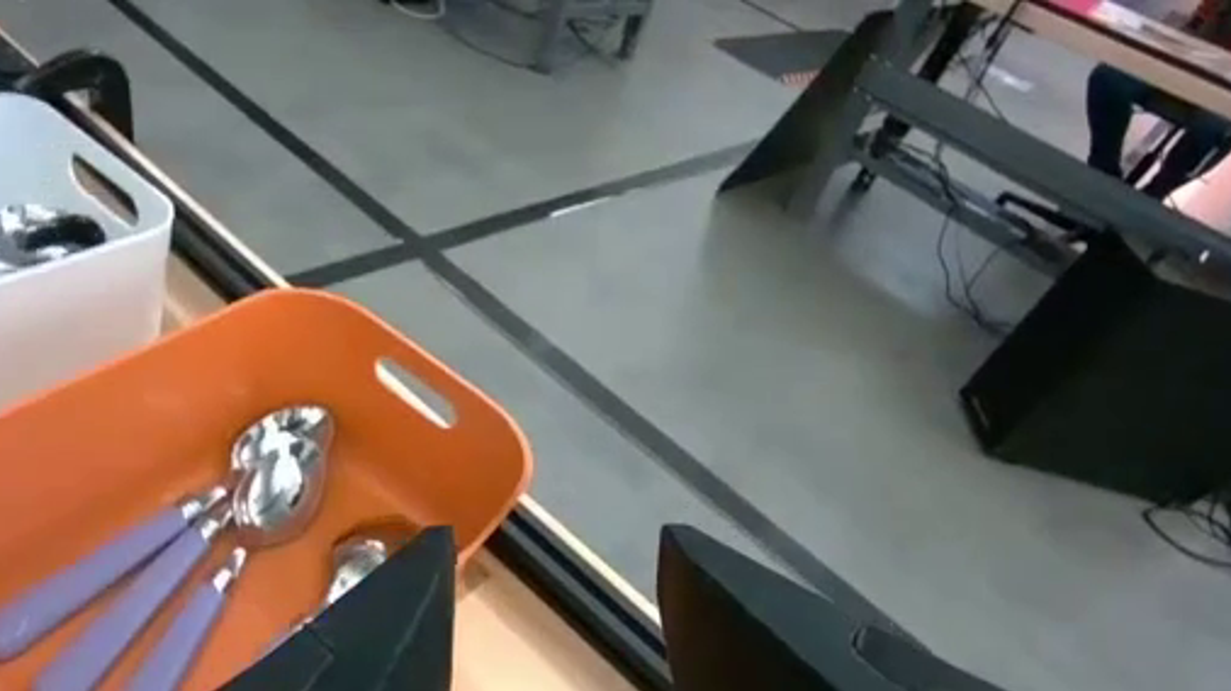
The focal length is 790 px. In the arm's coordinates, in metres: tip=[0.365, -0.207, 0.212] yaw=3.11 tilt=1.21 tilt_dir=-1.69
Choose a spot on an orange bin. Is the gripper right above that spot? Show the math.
Orange bin: pixel (91, 487)
Where the gripper would land: below the image
Offset right in the image ≈ -0.138 m
Offset up in the image ≈ 0.147 m
Image right, in the arm's axes = (cos(yaw), sin(yaw)) = (cos(3.11), sin(3.11)) = (-1.000, 0.032)
Image up, in the arm's axes = (-sin(yaw), cos(yaw)) = (-0.032, -1.000)
Move = offset right * image right + offset up * image up = -0.138 * (-1.000, 0.032) + 0.147 * (-0.032, -1.000) = (0.133, -0.151) m
Goal = tip + move = (0.365, -0.207) + (0.133, -0.151) = (0.498, -0.358) m
Length of the move = sqrt(0.133^2 + (-0.151)^2) = 0.201 m
Lined up (within 0.02 m)? 0.201 >= 0.02, so no
